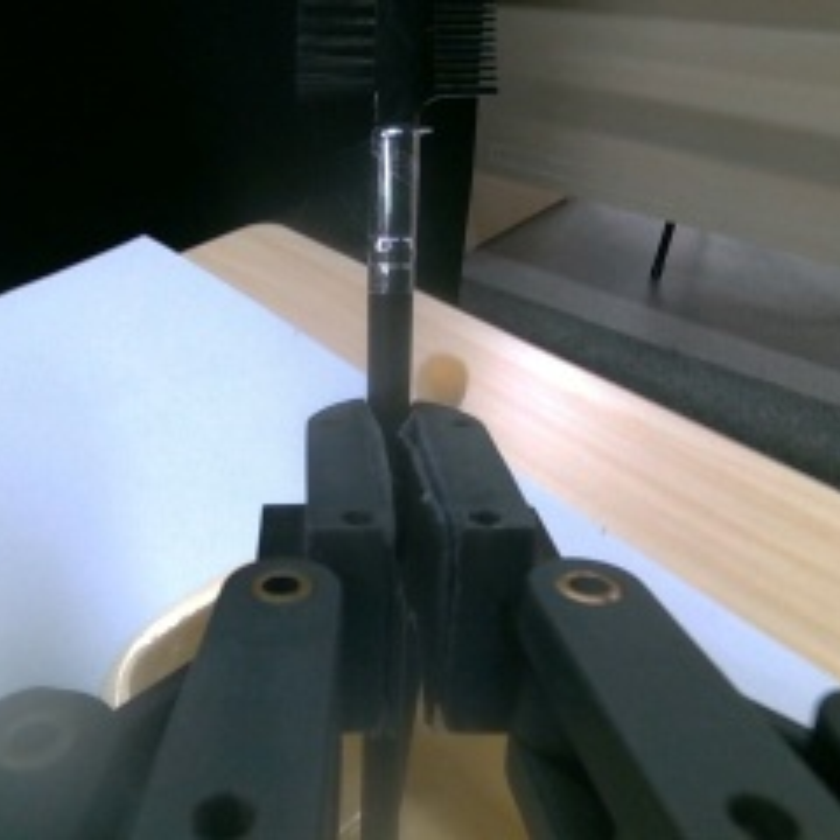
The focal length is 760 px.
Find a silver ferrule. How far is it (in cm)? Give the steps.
Pixel: (397, 138)
Endpoints: (392, 292), (397, 128)
Size in pixels = √((397 - 392)² + (292 - 128)²) = 164 px
Physical size ≈ 2.3 cm
Distance = focal length × physical size / size in pixels = 760 × 2.3 / 164 = 10.7 cm
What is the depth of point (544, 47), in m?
1.38
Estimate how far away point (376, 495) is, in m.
0.09
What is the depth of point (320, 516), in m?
0.08
